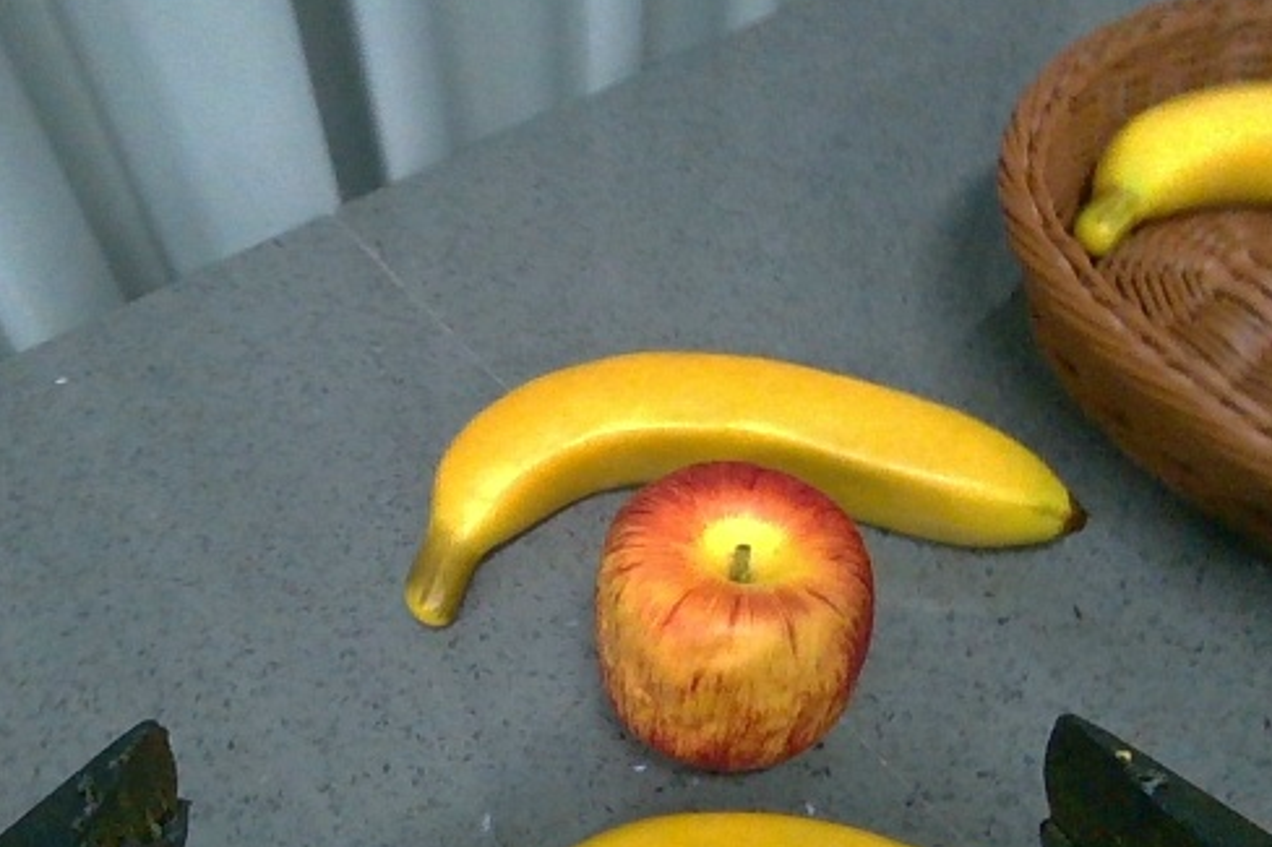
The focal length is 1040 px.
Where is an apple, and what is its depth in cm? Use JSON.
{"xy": [736, 616], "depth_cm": 22.9}
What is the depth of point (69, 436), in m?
0.386
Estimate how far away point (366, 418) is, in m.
0.376
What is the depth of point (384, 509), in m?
0.347
